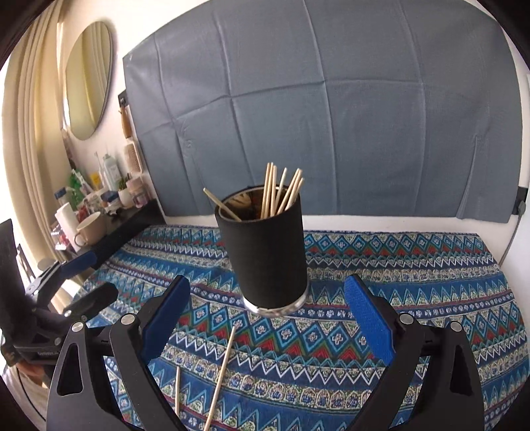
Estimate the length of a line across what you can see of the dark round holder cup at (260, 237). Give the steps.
Physical size ~ 19.5 cm
Opposite edges: (255, 187), (269, 316)
Size in the image = sqrt((269 - 255)**2 + (316 - 187)**2) = 130 px
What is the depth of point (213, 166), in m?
0.513
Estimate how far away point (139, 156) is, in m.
0.565
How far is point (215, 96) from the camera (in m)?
0.405
